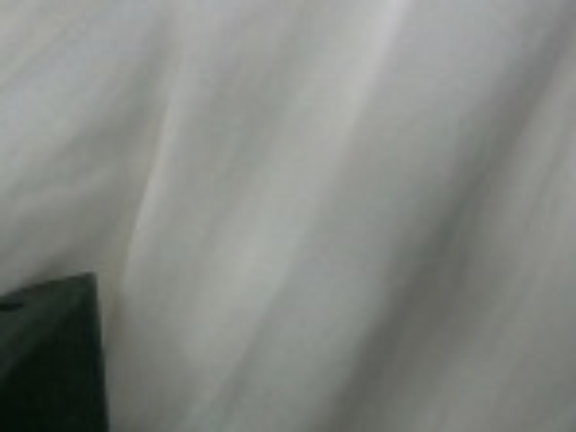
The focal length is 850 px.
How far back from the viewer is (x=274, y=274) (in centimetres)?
12.1

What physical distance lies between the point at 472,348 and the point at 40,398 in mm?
59

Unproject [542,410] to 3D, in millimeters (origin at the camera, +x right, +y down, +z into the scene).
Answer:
(34, 26, 109)

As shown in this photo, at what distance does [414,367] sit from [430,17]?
6.4cm

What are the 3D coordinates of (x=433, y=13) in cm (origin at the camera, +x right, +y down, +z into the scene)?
(2.5, -3.4, 14.6)

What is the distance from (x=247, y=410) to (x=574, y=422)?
0.04m

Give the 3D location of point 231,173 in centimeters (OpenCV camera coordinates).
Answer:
(-0.9, -0.6, 13.5)

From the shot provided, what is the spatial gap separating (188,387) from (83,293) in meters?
0.02

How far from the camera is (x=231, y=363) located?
0.373 ft

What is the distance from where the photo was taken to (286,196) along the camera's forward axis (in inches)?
5.10

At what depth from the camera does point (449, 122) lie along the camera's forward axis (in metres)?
0.13

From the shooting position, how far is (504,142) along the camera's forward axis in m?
0.13

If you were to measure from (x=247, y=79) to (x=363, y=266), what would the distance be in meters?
0.04

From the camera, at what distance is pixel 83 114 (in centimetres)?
13.8

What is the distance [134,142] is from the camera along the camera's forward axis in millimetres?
140

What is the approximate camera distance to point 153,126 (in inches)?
5.59

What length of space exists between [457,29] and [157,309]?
6.7cm

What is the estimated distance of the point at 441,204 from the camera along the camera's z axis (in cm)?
12.6
